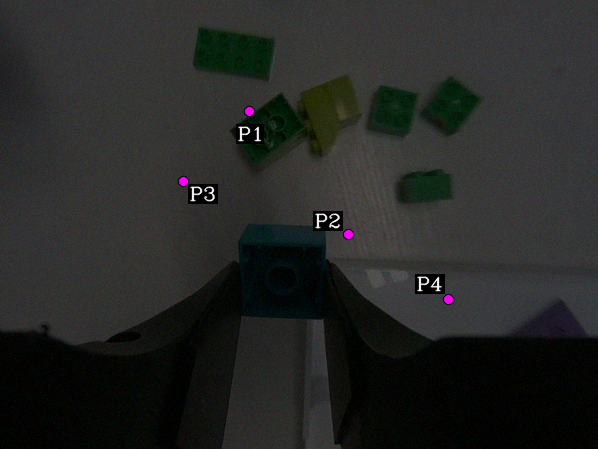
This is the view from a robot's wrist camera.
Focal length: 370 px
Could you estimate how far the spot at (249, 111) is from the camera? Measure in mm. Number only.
308

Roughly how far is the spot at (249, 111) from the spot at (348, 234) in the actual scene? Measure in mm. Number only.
133

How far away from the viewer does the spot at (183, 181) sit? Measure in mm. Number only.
314

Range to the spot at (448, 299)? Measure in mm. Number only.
308

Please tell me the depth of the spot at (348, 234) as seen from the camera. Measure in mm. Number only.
310

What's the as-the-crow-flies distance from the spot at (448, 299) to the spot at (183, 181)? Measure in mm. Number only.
248

